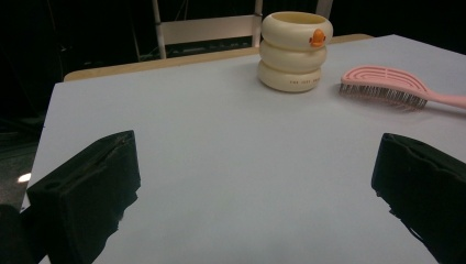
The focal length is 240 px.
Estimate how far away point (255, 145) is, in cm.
26.9
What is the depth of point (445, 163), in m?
0.07
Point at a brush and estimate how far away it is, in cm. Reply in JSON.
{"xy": [385, 85], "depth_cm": 33.4}
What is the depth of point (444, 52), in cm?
53.8
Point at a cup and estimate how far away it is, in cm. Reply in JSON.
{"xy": [296, 50], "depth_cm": 32.6}
